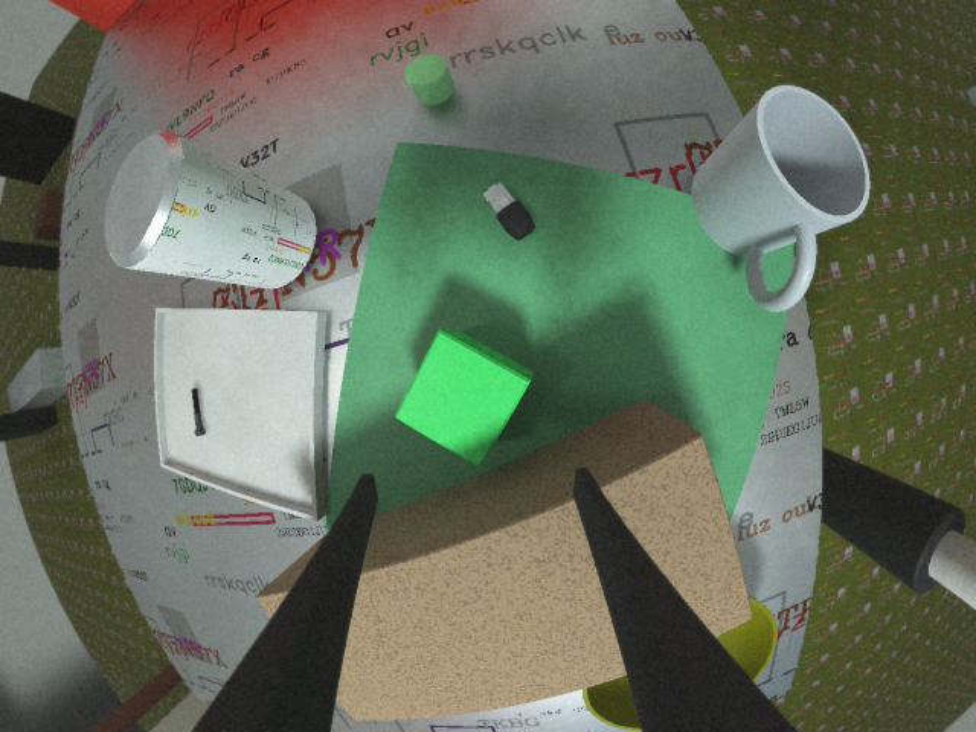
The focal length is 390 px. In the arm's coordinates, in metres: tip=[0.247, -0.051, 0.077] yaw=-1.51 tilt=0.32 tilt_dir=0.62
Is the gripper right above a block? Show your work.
Block: pixel (464, 395)
Where the gripper would land: (504, 422)
Offset right in the picture ≈ -0.014 m
Offset up in the picture ≈ 0.022 m
Picture right, in the arm's axes = (cos(yaw), sin(yaw)) = (cos(-1.51), sin(-1.51)) = (0.061, -0.998)
Picture up, in the arm's axes = (-sin(yaw), cos(yaw)) = (0.998, 0.061)
Move = offset right × picture right + offset up × picture up = -0.014 × (0.061, -0.998) + 0.022 × (0.998, 0.061) = (0.021, 0.015) m
New position = tip + move = (0.247, -0.051) + (0.021, 0.015) = (0.268, -0.036) m
Distance to move = √(0.021² + 0.015²) = 0.026 m
Lined up (within 0.02 m)? 0.026 ≥ 0.02, so no
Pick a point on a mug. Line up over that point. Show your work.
Mug: pixel (763, 199)
Where the gripper would land: (504, 422)
Offset right in the picture ≈ 0.122 m
Offset up in the picture ≈ 0.108 m
Picture right, in the arm's axes = (cos(yaw), sin(yaw)) = (cos(-1.51), sin(-1.51)) = (0.061, -0.998)
Picture up, in the arm's axes = (-sin(yaw), cos(yaw)) = (0.998, 0.061)
Move = offset right × picture right + offset up × picture up = 0.122 × (0.061, -0.998) + 0.108 × (0.998, 0.061) = (0.115, -0.115) m
New position = tip + move = (0.247, -0.051) + (0.115, -0.115) = (0.362, -0.166) m
Distance to move = √(0.115² + (-0.115)²) = 0.163 m
Lined up already (within 0.02 m)? 0.163 ≥ 0.02, so no
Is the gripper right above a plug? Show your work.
Plug: pixel (510, 212)
Where the gripper would land: (504, 422)
Offset right in the picture ≈ 0.006 m
Offset up in the picture ≈ 0.114 m
Picture right, in the arm's axes = (cos(yaw), sin(yaw)) = (cos(-1.51), sin(-1.51)) = (0.061, -0.998)
Picture up, in the arm's axes = (-sin(yaw), cos(yaw)) = (0.998, 0.061)
Move = offset right × picture right + offset up × picture up = 0.006 × (0.061, -0.998) + 0.114 × (0.998, 0.061) = (0.114, 0.001) m
New position = tip + move = (0.247, -0.051) + (0.114, 0.001) = (0.361, -0.050) m
Distance to move = √(0.114² + 0.001²) = 0.114 m
Lined up (within 0.02 m)? 0.114 ≥ 0.02, so no
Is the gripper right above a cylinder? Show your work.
Cylinder: pixel (430, 80)
Where the gripper would land: (504, 422)
Offset right in the picture ≈ -0.037 m
Offset up in the picture ≈ 0.203 m
Picture right, in the arm's axes = (cos(yaw), sin(yaw)) = (cos(-1.51), sin(-1.51)) = (0.061, -0.998)
Picture up, in the arm's axes = (-sin(yaw), cos(yaw)) = (0.998, 0.061)
Move = offset right × picture right + offset up × picture up = -0.037 × (0.061, -0.998) + 0.203 × (0.998, 0.061) = (0.200, 0.049) m
New position = tip + move = (0.247, -0.051) + (0.200, 0.049) = (0.447, -0.002) m
Distance to move = √(0.200² + 0.049²) = 0.206 m
Lined up (within 0.02 m)? 0.206 ≥ 0.02, so no
